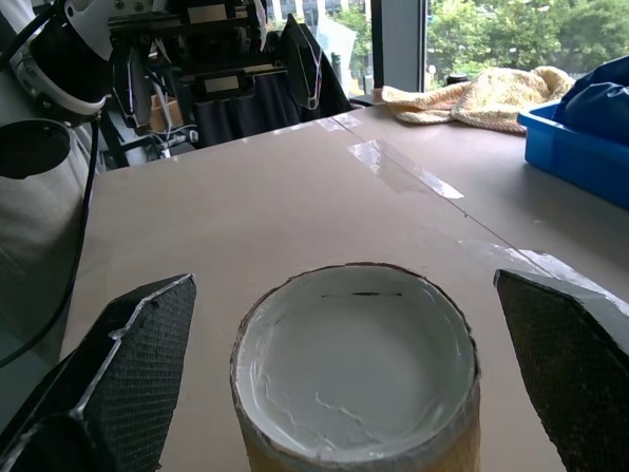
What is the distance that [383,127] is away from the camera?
2.041 ft

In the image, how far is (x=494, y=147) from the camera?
1.664 feet

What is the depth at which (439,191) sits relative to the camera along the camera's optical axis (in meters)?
0.434

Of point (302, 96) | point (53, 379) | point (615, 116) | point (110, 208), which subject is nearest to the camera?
point (53, 379)

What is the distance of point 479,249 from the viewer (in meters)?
0.350

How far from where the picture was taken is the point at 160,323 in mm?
79

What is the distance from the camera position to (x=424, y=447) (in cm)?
7.9

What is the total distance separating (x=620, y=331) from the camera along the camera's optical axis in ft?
0.213

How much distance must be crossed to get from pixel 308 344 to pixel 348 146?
503mm

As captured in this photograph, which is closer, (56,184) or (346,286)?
(346,286)

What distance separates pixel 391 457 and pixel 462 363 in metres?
0.027

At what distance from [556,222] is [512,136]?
0.663 feet

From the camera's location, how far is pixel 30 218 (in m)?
0.414

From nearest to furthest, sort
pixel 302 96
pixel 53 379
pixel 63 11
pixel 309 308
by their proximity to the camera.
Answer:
pixel 53 379, pixel 309 308, pixel 302 96, pixel 63 11

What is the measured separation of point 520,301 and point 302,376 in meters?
0.049

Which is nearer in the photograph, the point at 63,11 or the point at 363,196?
the point at 63,11

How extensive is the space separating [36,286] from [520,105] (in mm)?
632

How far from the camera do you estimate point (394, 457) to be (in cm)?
7.7

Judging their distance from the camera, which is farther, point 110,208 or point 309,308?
point 110,208

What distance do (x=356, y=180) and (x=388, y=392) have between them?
41.2 centimetres

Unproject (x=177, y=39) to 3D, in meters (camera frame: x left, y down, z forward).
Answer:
(0.072, -0.104, 0.219)

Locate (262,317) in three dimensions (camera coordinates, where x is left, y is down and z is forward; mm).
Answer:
(13, 20, 104)

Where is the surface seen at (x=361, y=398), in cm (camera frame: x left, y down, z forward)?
(-1.0, 3.4, 8.7)
